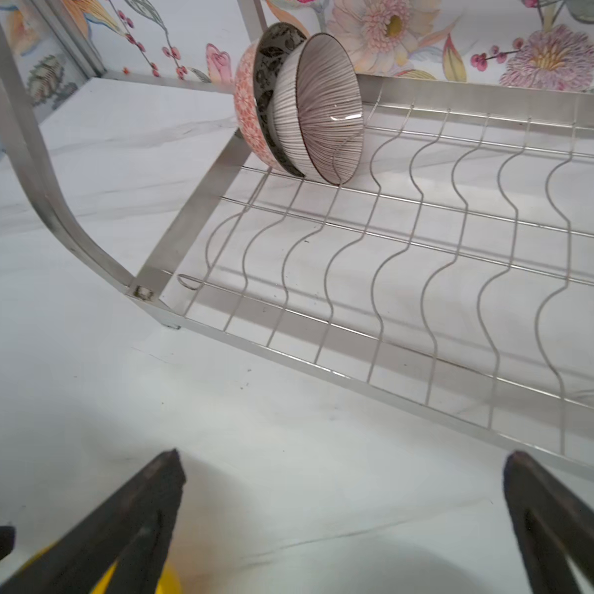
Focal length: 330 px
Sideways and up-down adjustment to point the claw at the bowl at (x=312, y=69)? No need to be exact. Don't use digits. twenty-eight millimetres to the left / one hundred seventeen millimetres up
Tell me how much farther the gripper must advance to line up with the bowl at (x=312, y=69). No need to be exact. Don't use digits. two hundred eighty-eight millimetres
